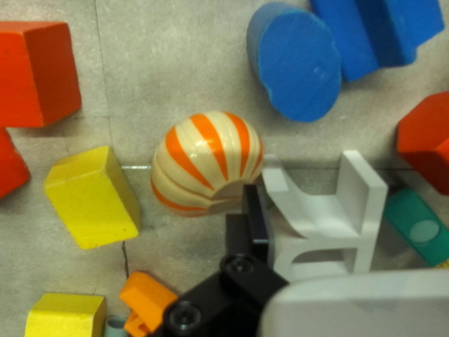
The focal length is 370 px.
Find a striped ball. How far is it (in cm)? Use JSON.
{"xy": [208, 157], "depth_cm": 15.4}
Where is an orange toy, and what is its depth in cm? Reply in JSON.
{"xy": [17, 51], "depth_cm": 14.6}
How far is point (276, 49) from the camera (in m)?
0.138
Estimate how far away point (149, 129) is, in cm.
19.6
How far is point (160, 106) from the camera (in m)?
0.190
